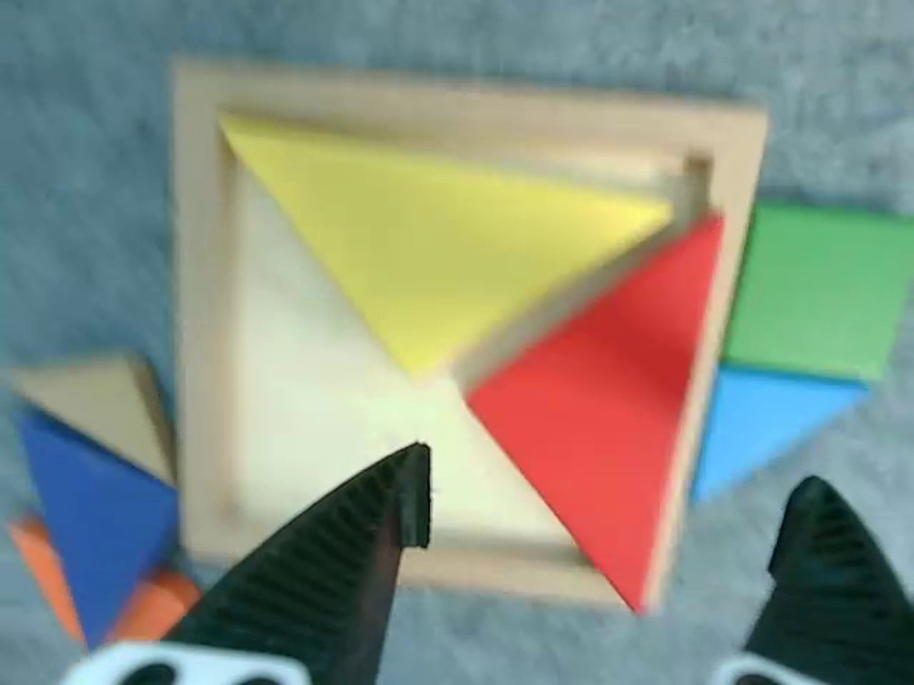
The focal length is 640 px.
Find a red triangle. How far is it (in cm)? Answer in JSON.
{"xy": [616, 414], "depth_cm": 14.5}
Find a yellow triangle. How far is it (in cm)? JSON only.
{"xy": [429, 243], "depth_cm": 13.9}
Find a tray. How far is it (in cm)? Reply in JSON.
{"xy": [200, 286], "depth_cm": 14.6}
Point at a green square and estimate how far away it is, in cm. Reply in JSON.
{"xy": [814, 291], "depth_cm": 13.5}
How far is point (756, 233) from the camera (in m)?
0.133
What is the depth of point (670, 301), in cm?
13.7
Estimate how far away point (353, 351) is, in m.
0.154
